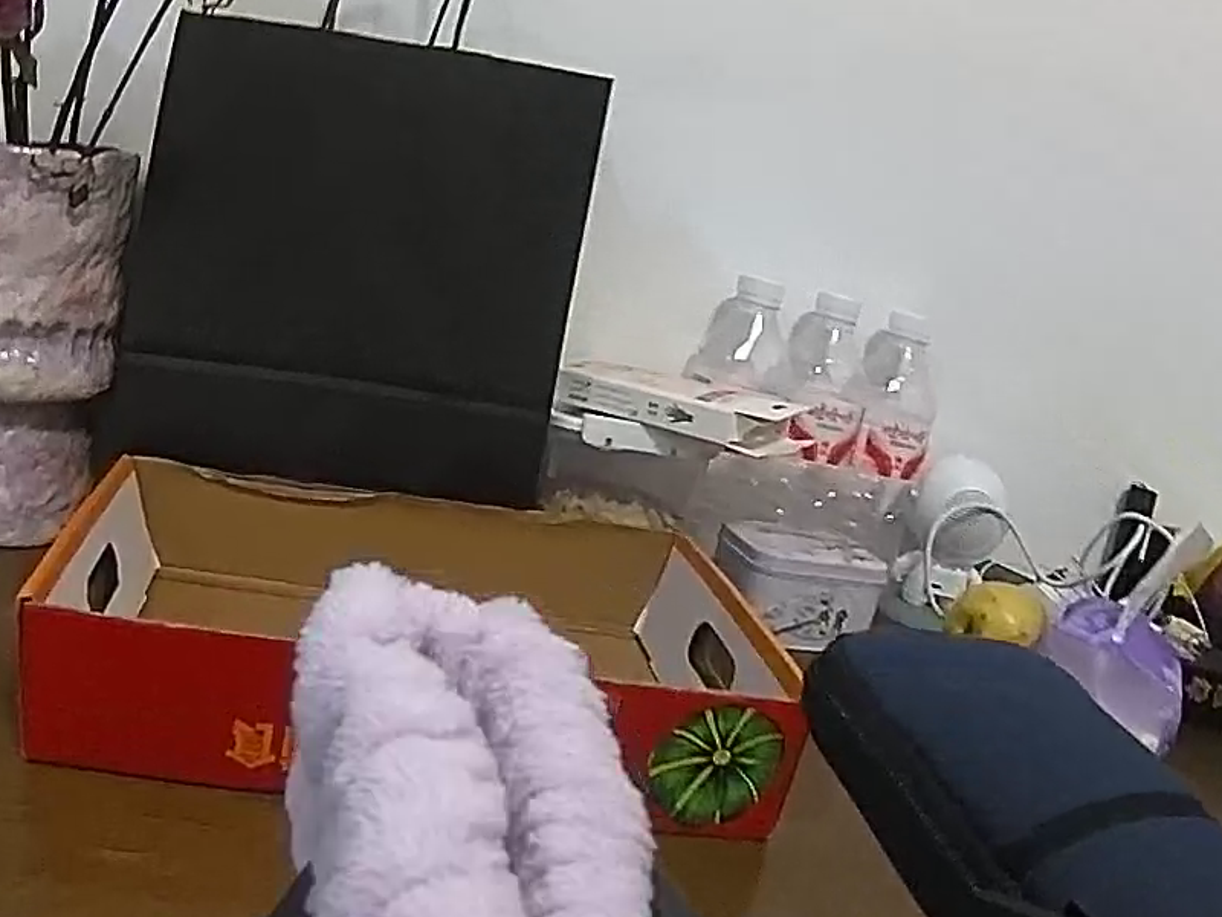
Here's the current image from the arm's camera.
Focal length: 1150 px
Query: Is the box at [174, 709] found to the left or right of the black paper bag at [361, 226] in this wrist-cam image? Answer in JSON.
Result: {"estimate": "left"}
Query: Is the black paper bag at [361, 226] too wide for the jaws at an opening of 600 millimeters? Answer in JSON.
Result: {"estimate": false}
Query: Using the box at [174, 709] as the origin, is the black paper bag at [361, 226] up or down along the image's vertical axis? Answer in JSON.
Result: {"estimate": "up"}
